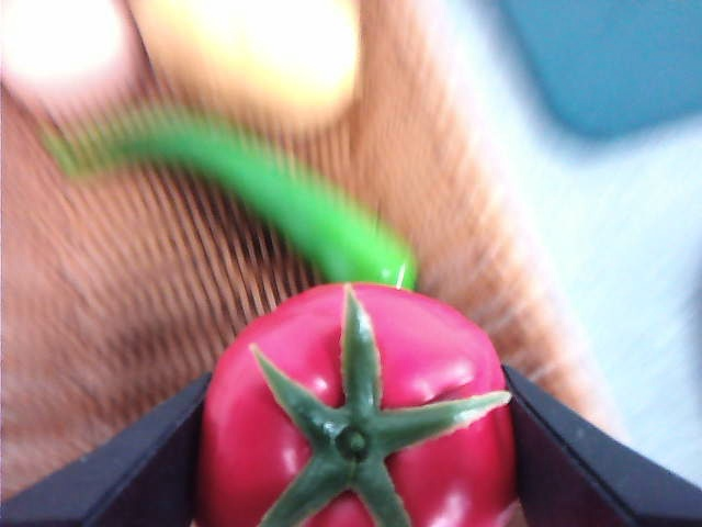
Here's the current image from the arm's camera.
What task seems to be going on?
The gripper seems to be picking up or putting down a piece of produce among other items.

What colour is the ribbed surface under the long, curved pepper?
The ribbed surface is brown.

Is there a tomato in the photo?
Yes, there is a tomato in the photo.

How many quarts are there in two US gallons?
There are eight quarts in two US gallons.

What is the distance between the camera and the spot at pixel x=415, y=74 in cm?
Looking through the camera, the spot at pixel x=415, y=74 is about 19.6 cm away.

